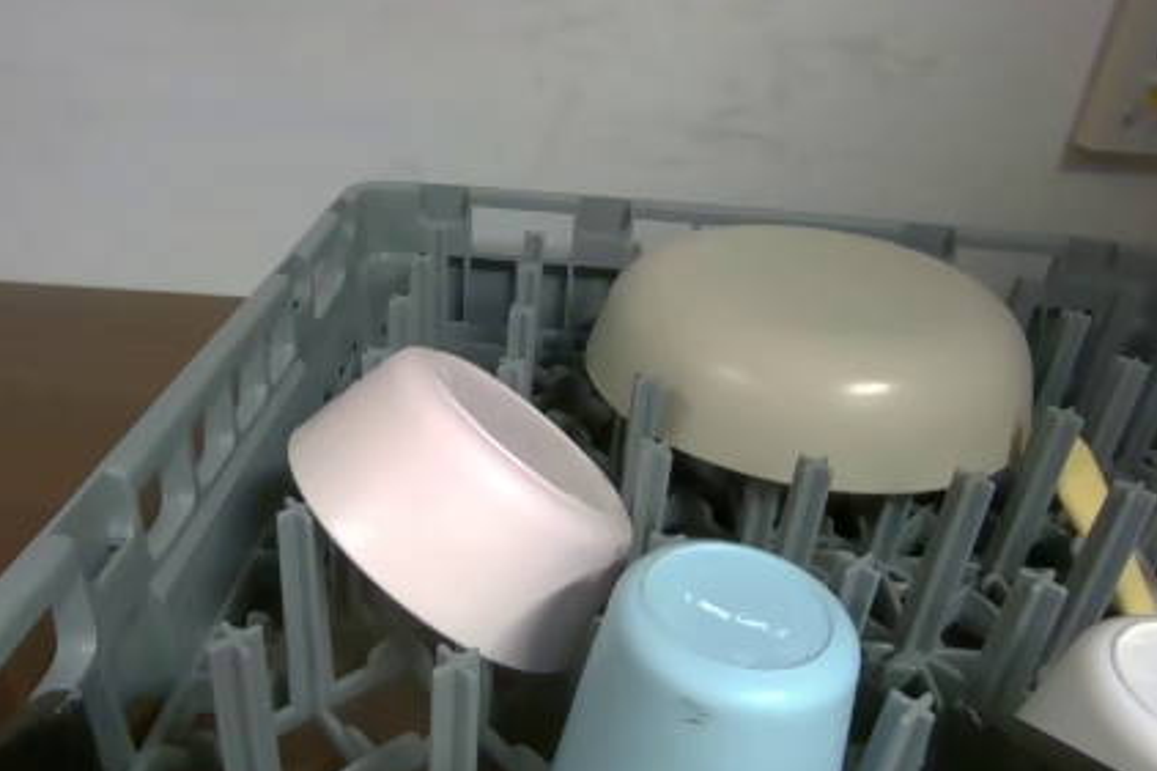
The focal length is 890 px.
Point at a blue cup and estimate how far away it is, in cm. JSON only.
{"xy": [700, 720], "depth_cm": 18.8}
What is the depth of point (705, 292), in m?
0.39
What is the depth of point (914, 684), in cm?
32.4
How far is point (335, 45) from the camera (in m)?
0.55
